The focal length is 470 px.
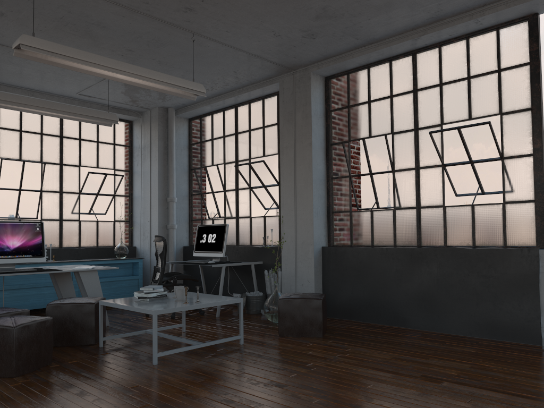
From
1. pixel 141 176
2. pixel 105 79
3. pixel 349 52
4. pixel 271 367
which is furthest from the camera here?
pixel 141 176

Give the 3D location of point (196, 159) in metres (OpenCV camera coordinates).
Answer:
(-1.33, -1.01, 8.29)

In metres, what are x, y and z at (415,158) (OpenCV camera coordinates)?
(1.64, -0.68, 5.38)

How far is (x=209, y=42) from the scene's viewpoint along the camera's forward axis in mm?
5372

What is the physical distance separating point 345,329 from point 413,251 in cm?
116

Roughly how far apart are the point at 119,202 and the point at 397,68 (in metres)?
5.21

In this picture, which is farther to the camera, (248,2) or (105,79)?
(105,79)

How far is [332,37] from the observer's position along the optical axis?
5272mm

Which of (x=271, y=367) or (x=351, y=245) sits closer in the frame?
(x=271, y=367)

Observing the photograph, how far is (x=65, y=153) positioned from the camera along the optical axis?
766cm

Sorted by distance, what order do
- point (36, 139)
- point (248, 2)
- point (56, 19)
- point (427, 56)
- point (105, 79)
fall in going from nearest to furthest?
point (248, 2) < point (56, 19) < point (427, 56) < point (105, 79) < point (36, 139)

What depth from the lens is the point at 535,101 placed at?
4.54 metres

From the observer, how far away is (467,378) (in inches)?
134

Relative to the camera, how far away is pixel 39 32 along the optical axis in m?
5.05

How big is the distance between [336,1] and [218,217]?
443 cm

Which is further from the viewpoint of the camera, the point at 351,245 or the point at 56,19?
the point at 351,245

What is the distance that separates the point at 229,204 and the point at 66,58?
13.0ft

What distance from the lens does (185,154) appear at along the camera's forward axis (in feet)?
27.3

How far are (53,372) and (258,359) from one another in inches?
64.0

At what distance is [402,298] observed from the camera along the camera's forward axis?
5318 mm

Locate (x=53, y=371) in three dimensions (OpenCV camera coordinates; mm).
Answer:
(-1716, 1216, 3707)

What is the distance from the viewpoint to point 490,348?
14.0 ft

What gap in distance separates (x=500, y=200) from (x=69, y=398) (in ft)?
104
